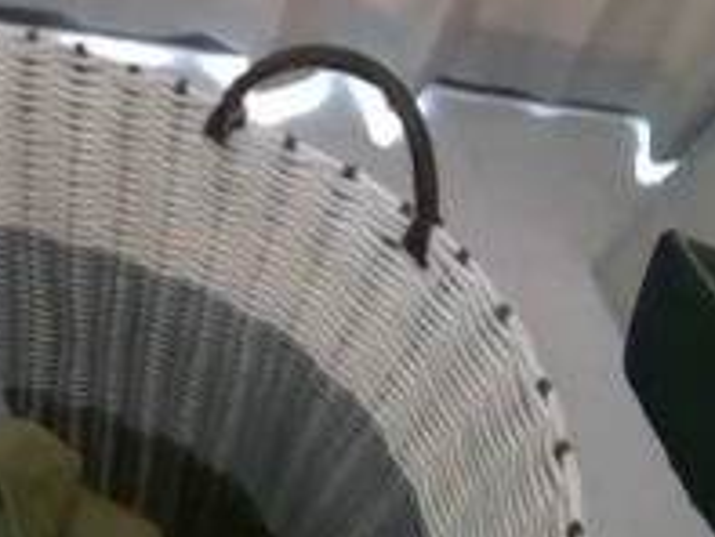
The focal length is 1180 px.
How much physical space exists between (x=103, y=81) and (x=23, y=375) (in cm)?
26.1

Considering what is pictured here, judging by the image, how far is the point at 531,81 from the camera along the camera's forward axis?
5.490 feet

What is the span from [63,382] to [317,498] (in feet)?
0.688

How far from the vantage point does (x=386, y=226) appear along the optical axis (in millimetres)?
666

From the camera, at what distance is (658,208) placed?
1443mm

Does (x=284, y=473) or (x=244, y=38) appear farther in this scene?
(x=244, y=38)

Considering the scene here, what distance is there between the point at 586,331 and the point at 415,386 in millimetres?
757

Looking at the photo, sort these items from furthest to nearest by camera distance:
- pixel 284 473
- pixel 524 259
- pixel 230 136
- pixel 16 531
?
pixel 524 259
pixel 284 473
pixel 230 136
pixel 16 531

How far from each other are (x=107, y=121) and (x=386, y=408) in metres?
0.243

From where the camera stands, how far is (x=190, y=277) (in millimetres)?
766

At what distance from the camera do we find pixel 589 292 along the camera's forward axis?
1.476 metres

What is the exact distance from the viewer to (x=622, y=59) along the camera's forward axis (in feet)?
5.481

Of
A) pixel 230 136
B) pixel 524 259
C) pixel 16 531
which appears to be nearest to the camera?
pixel 16 531

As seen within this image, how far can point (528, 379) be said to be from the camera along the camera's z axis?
610 millimetres

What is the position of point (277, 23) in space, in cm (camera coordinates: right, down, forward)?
(-10.2, -30.1, 146.9)

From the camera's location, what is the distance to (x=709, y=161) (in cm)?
138.7

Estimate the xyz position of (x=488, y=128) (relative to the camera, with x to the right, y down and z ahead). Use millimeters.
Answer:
(166, -187, 1661)

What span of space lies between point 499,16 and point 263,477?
0.927 m

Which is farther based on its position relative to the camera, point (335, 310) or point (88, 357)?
point (88, 357)

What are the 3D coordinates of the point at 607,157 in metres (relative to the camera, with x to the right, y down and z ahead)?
(0.327, -0.149, 1.705)

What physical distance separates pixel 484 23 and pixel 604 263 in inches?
13.79

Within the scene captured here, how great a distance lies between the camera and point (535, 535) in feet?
1.922

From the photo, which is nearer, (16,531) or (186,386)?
(16,531)
